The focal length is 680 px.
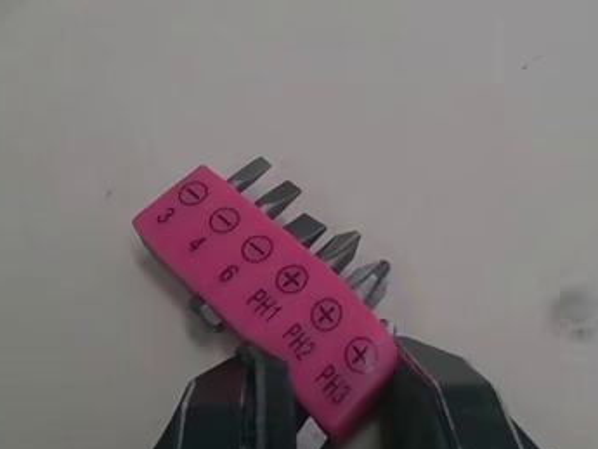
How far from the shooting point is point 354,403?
0.088m

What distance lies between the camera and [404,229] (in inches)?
4.71

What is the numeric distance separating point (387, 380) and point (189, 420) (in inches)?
1.21

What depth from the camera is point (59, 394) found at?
0.104 m

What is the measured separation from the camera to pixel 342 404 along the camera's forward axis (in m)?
0.088

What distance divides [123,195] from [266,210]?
3.0 cm

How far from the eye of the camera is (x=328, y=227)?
0.121 meters

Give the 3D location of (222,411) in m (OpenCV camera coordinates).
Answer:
(-0.008, 0.020, 0.073)

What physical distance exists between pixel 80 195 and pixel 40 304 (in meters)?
0.024

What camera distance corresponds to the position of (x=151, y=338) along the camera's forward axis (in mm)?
110

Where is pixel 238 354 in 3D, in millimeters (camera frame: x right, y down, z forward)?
(-8, 18, 92)

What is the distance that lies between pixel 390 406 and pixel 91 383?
4.7cm

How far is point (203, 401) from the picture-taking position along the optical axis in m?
0.075

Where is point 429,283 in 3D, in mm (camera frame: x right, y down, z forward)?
(21, 10, 114)

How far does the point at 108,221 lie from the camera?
4.90 inches

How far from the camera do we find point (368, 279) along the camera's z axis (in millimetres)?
110

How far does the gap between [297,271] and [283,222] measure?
2.3 centimetres
